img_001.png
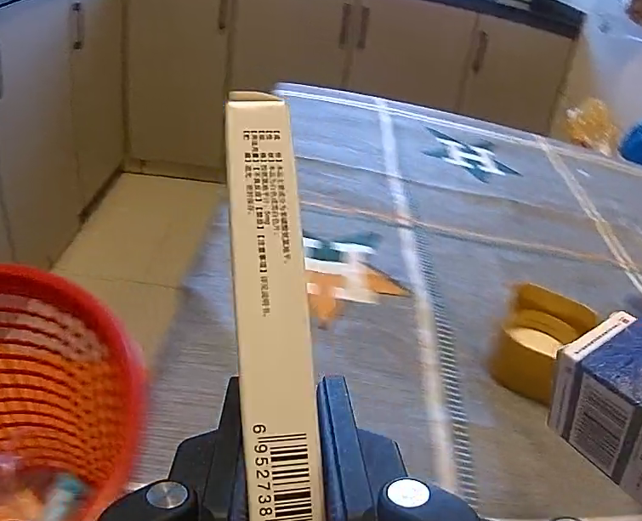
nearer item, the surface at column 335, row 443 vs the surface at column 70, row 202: The surface at column 335, row 443.
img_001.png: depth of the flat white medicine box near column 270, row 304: 9.6 cm.
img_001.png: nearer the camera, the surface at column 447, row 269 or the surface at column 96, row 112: The surface at column 447, row 269.
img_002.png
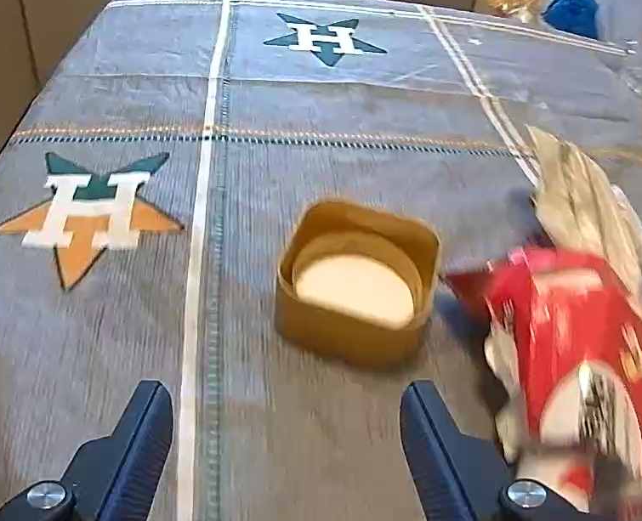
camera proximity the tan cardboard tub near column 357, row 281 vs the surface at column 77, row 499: The surface at column 77, row 499.
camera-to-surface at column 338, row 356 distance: 21.0 cm.
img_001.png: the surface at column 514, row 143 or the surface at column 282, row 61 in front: The surface at column 514, row 143.
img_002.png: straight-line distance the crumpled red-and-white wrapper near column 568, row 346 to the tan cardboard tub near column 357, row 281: 9.8 cm.
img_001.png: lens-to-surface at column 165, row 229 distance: 156.0 cm.
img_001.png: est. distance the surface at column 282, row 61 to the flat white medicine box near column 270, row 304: 157.4 cm.
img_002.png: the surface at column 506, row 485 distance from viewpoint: 7.9 cm.
